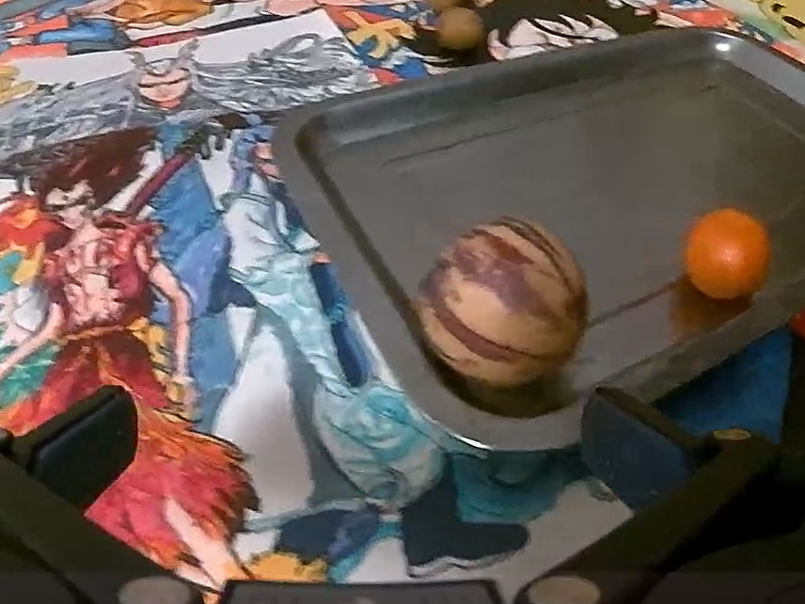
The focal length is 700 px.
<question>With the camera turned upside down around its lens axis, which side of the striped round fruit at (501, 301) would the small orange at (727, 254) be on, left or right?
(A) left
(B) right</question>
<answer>(A)</answer>
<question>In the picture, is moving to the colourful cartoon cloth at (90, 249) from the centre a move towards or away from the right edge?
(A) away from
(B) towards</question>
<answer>(A)</answer>
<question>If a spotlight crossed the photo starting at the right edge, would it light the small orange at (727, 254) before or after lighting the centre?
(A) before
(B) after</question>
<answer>(A)</answer>
